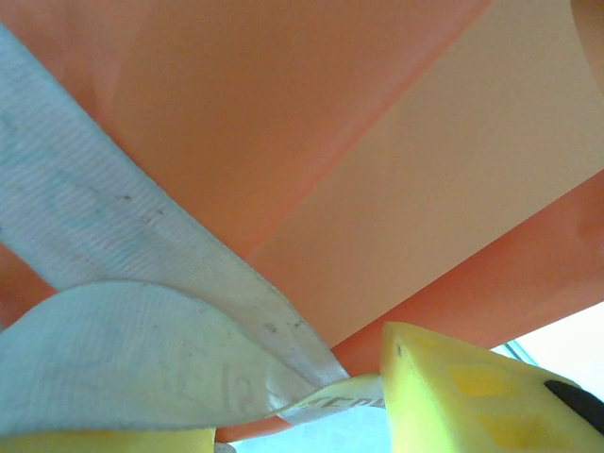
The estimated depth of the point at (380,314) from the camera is 11.3 cm.
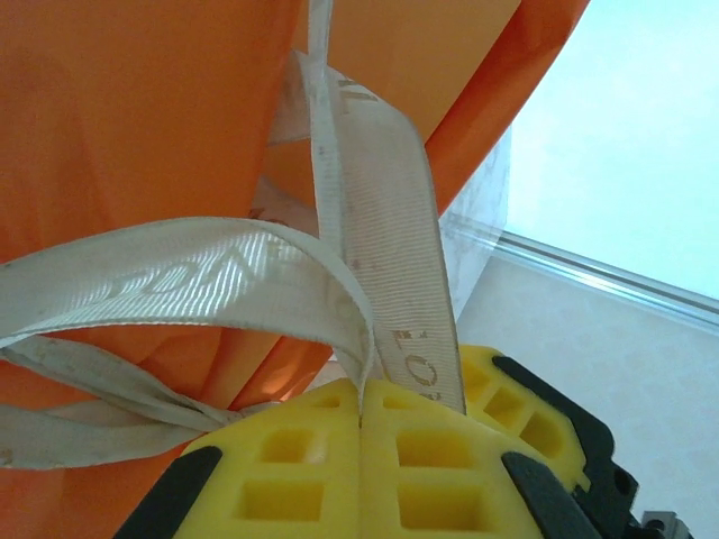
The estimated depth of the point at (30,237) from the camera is 9.5 cm.
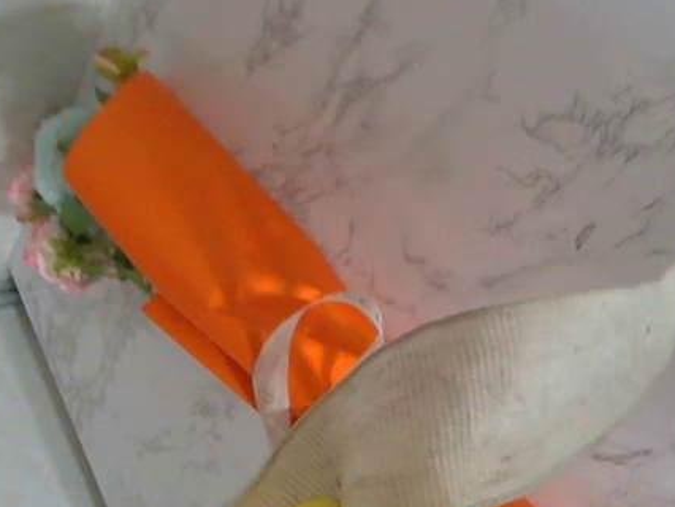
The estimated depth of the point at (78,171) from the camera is 37.3 cm.
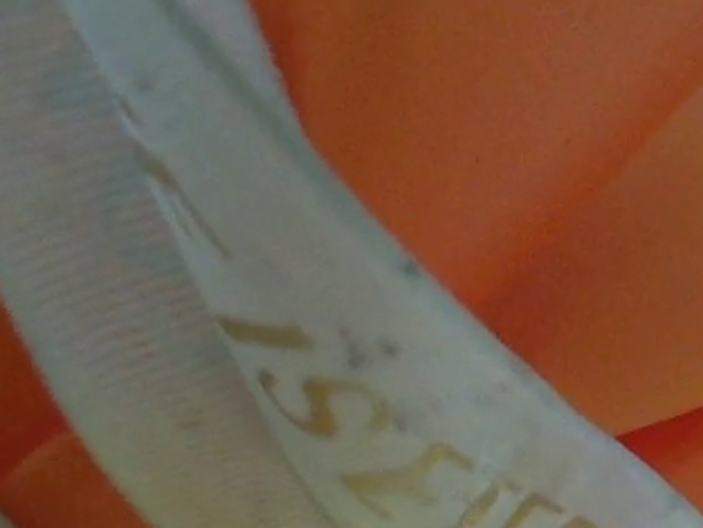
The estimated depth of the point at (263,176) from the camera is 6.8 cm.
